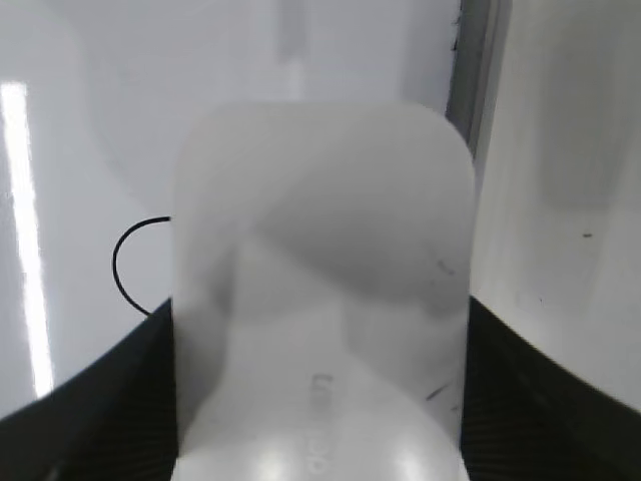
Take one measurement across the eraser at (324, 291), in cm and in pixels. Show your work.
True span ≈ 6.0 cm
Endpoints: (173, 291), (467, 292)
Span in the image = √((467 - 173)² + (292 - 291)²) = 294 px
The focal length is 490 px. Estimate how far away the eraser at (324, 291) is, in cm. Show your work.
Depth = focal length · true span / span in the image = 490 · 6.0 / 294 = 10.0 cm
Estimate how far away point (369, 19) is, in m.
0.193
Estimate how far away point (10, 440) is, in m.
0.065
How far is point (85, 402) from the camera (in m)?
0.074
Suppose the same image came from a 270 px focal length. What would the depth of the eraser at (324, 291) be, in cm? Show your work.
Depth = focal length · true span / span in the image = 270 · 6.0 / 294 = 5.5 cm
